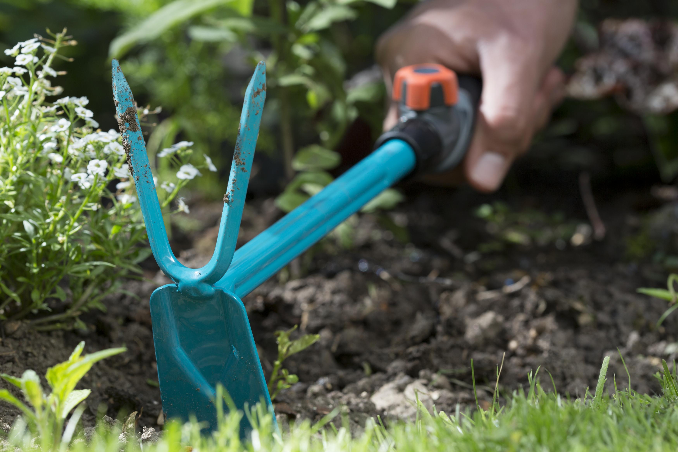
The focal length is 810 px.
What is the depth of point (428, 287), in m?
0.718
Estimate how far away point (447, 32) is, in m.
0.727
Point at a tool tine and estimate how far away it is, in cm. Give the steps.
Pixel: (238, 175)
Edges: (215, 281), (262, 62)
Size in pixels = sqrt((262 - 215)^2 + (281 - 62)^2) = 224 px
Physical size: about 12.9 cm
Depth = focal length * physical size / size in pixels = 810 * 12.9 / 224 = 46.6 cm
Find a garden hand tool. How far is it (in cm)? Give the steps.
Pixel: (232, 274)
Edges: (156, 349), (443, 68)
Size in pixels = sqrt((443 - 156)^2 + (349 - 68)^2) = 402 px
Physical size: about 24.0 cm
Depth = focal length * physical size / size in pixels = 810 * 24.0 / 402 = 48.4 cm
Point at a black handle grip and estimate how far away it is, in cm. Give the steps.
Pixel: (440, 129)
Edges: (414, 150), (482, 89)
Size in pixels = sqrt((482 - 414)^2 + (150 - 89)^2) = 91 px
Physical size: about 7.7 cm
Depth = focal length * physical size / size in pixels = 810 * 7.7 / 91 = 68.5 cm
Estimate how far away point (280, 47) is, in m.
0.772
